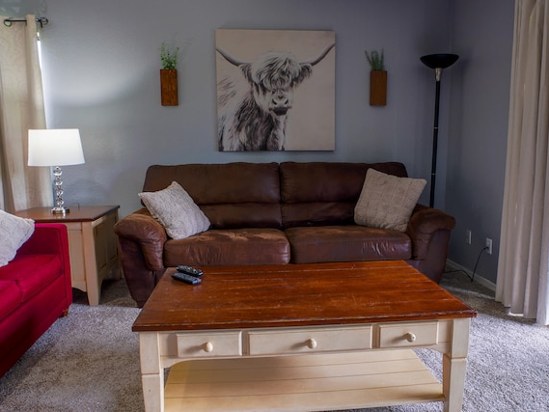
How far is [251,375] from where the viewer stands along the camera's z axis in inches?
65.5

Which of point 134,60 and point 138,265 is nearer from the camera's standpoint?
point 138,265

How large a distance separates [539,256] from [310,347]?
1666 millimetres

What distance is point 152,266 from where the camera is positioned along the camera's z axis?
2.58 metres

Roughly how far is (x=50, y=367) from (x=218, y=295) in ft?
3.21

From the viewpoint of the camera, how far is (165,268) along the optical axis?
8.62ft

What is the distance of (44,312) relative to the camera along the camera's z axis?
2247mm

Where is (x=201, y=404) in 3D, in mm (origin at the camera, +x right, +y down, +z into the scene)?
(-257, 697, 1498)

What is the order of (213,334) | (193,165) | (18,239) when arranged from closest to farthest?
(213,334), (18,239), (193,165)

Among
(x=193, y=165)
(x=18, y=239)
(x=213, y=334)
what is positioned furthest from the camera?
(x=193, y=165)

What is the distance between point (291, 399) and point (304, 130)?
2.42 meters

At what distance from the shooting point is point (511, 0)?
9.27 feet

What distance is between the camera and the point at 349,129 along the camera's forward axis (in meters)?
3.63

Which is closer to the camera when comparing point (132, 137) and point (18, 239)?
point (18, 239)

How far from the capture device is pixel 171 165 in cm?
343

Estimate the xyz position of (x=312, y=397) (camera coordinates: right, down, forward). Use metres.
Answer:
(0.14, 0.69, 1.54)

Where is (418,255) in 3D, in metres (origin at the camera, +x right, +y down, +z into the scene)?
(0.93, 0.32, 2.75)

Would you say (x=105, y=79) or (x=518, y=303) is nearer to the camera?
(x=518, y=303)

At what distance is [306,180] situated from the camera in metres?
3.25

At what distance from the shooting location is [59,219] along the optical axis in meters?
2.76

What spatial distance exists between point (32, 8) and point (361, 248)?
9.99ft

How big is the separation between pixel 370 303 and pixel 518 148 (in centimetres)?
164

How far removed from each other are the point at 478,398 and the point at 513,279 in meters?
1.08
